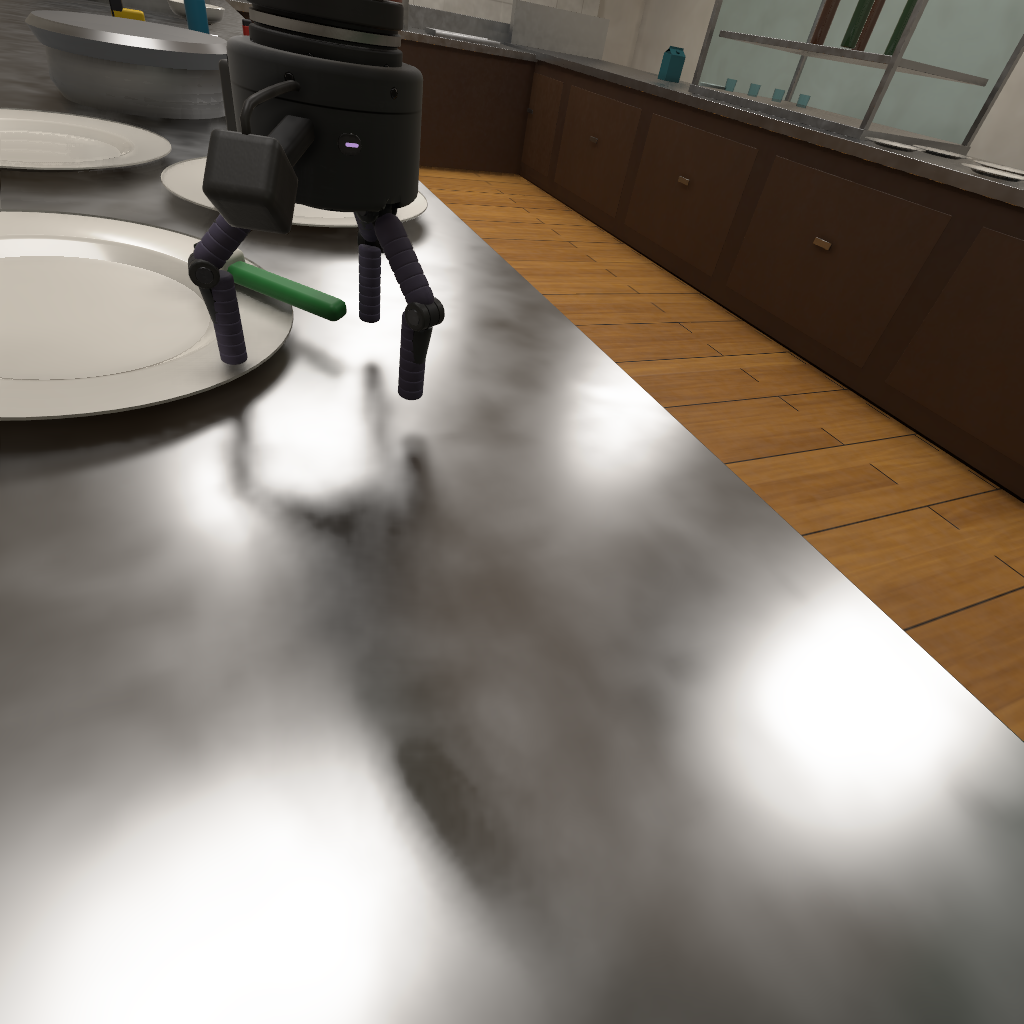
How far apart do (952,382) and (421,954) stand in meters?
2.94

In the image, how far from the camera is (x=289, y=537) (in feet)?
0.82

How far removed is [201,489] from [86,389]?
0.284 feet

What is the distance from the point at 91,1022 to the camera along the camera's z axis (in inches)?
5.12

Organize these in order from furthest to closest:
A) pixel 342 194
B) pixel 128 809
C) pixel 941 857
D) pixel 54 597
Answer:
pixel 342 194 > pixel 54 597 > pixel 941 857 > pixel 128 809

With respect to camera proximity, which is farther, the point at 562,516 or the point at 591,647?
the point at 562,516

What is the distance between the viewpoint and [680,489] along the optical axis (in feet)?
1.06

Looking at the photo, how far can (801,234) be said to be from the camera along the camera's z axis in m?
2.87

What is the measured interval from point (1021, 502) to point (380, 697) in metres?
2.85

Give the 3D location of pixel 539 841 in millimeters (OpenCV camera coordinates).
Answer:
(8, 99, 173)

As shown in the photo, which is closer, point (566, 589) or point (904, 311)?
point (566, 589)

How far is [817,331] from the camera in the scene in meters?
2.87

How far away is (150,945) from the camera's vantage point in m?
0.14

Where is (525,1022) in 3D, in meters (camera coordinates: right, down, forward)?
(0.003, 0.125, 0.142)

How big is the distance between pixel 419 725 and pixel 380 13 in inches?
10.86

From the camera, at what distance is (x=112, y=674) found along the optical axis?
0.19 metres

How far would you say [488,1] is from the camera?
224.77 inches

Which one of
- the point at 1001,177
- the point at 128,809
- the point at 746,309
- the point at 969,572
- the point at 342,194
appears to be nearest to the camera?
the point at 128,809

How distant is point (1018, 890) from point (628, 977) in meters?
0.14

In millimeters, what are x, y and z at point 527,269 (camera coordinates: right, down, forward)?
(91, -1427, 3406)

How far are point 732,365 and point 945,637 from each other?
5.261ft

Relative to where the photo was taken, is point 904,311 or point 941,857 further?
point 904,311

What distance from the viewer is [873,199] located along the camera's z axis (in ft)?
8.32
